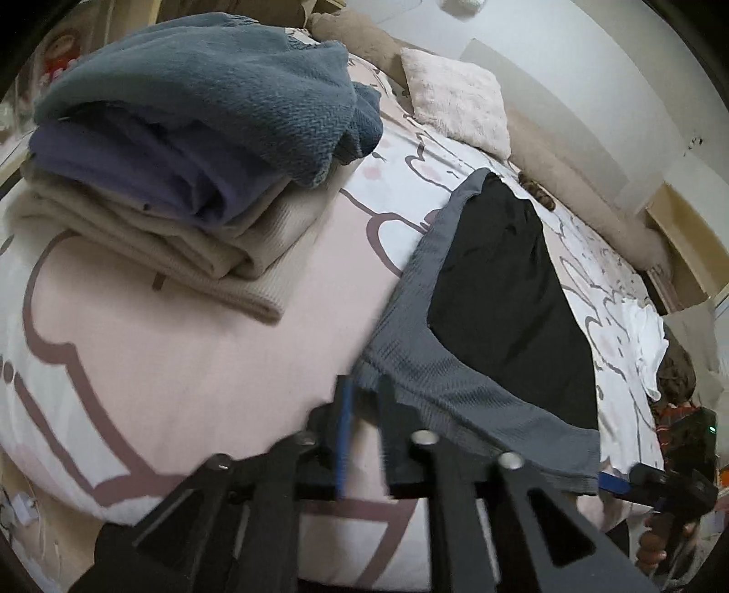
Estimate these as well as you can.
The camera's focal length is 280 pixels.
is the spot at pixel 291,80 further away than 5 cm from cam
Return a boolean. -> true
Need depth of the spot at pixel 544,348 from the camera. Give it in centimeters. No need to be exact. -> 24 cm
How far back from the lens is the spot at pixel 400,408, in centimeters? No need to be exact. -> 10 cm
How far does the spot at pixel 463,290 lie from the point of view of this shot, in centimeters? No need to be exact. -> 23 cm
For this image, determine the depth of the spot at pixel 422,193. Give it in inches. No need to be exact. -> 14 in
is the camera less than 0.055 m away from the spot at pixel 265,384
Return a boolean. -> false
